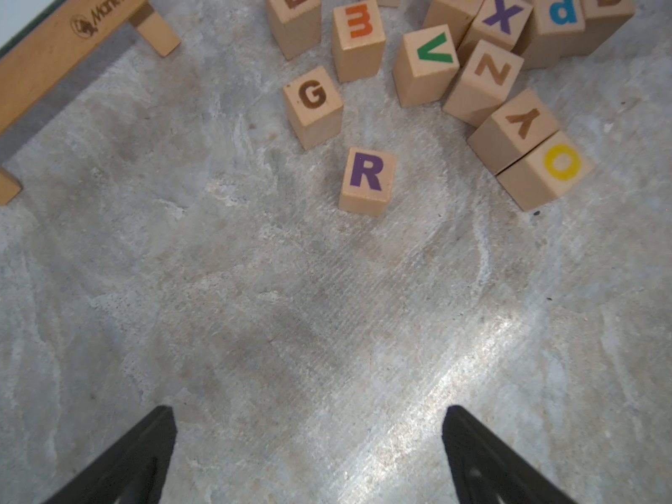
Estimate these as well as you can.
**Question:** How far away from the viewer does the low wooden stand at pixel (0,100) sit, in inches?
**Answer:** Roughly 5.6 in.

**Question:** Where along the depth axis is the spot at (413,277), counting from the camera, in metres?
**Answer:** It's roughly 0.195 m from the lens.

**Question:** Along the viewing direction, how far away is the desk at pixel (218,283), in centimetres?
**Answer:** It's roughly 18.8 cm from the lens.

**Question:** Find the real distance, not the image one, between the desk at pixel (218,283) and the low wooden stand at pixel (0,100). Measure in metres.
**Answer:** roughly 0.153 m

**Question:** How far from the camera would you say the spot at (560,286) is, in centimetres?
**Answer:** The camera is 20.0 cm from the spot at (560,286).

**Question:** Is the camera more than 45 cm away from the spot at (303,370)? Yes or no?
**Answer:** no

